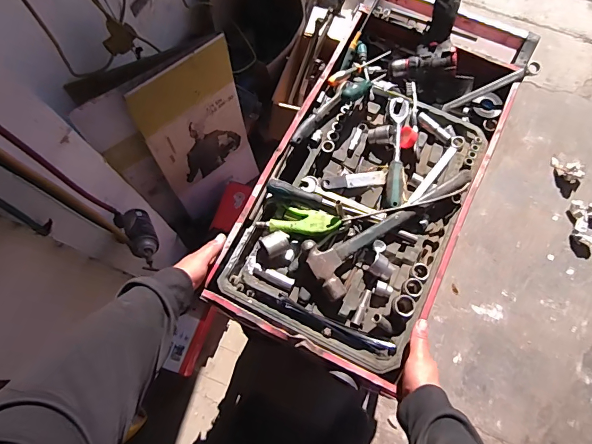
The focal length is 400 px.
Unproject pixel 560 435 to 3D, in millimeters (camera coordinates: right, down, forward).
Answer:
(890, 718, 1337)

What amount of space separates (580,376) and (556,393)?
0.112 m

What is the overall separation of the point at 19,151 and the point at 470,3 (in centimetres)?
208.0

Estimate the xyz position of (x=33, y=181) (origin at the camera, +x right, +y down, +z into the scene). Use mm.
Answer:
(-416, -63, 629)

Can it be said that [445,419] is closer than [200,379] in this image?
Yes

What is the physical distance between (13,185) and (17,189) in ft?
0.038

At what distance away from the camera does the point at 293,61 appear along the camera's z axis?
154.1 centimetres

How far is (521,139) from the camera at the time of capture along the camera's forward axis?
169.7cm

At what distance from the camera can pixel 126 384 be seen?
0.422m

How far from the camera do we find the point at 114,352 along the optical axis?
42.5cm

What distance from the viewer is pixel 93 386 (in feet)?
1.252

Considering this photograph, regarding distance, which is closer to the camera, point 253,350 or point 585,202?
point 253,350

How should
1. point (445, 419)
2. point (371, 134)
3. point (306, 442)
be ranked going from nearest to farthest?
1. point (445, 419)
2. point (371, 134)
3. point (306, 442)

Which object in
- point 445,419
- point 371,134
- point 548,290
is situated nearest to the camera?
point 445,419

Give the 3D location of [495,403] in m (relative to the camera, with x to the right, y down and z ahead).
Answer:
(0.687, 0.628, 1.371)

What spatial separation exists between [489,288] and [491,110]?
89.9 cm

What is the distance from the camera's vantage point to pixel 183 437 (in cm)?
132.2

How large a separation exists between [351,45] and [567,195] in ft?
4.134

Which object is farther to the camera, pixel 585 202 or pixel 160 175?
pixel 585 202

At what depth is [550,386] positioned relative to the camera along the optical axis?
4.537 feet

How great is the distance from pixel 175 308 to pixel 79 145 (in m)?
0.392

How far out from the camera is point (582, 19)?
6.306 ft

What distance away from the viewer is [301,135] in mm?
790
